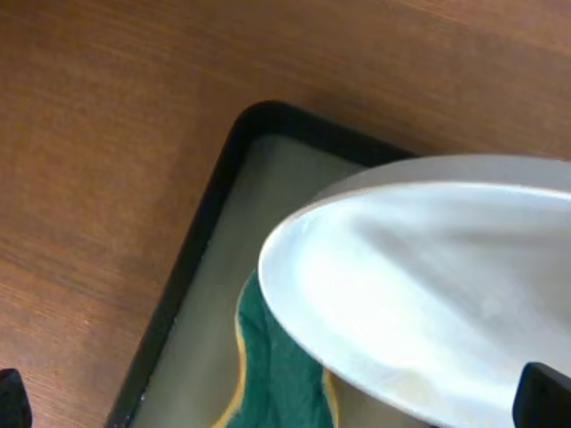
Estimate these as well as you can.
**The narrow dark tray at (x=268, y=118) sideways from the fingers: how far (cm)? Use a full sentence.**
The sideways correction needed to align the end effector with the narrow dark tray at (x=268, y=118) is 0.4 centimeters left.

**how far forward must the claw go to be level with the narrow dark tray at (x=268, y=118)
Use cm. Use a full sentence.**
Along where the gripper points, the separation between its tips and the narrow dark tray at (x=268, y=118) is 24.3 centimeters.

